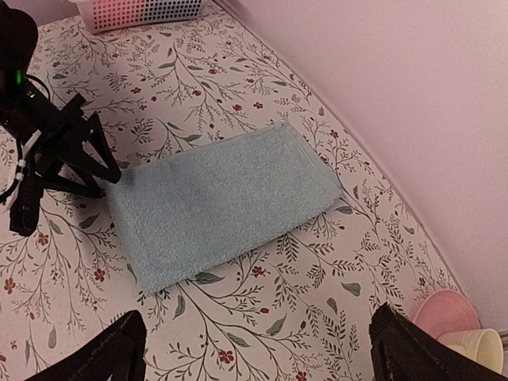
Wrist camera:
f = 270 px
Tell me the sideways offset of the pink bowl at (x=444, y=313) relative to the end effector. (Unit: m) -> 0.303 m to the right, roughly.
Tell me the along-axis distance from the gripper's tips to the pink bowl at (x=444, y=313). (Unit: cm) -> Estimated 14.8 cm.
